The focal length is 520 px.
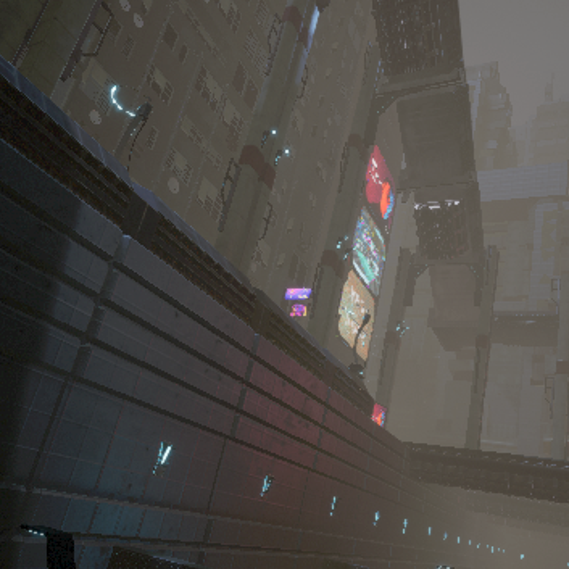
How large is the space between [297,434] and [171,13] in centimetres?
2393

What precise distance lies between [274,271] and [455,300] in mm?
18111

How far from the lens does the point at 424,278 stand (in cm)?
7863

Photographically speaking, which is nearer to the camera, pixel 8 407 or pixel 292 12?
pixel 8 407

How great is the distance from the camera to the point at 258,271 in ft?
123

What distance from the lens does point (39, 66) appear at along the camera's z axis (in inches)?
649

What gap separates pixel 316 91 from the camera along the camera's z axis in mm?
45811

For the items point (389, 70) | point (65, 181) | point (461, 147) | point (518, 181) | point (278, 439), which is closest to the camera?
point (65, 181)

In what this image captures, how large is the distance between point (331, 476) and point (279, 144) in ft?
54.2

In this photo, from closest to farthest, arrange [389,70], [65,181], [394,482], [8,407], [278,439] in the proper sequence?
[8,407] → [65,181] → [278,439] → [394,482] → [389,70]

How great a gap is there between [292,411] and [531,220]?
54993mm

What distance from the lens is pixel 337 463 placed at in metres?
22.4

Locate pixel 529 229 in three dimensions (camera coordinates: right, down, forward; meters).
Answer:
(30.66, -6.66, 62.81)

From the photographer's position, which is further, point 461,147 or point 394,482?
point 461,147

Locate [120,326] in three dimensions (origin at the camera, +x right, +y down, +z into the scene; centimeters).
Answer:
(-381, 107, 1261)

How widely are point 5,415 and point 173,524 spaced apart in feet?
18.5

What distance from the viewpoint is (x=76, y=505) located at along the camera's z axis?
443 inches

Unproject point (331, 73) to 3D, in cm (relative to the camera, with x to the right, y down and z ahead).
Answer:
(422, -1740, 4598)

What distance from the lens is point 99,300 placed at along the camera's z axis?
12426 mm

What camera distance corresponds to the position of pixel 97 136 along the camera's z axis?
26177 millimetres

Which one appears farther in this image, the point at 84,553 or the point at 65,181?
the point at 65,181

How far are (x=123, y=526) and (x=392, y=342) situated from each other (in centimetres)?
3198

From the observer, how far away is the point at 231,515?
53.9ft
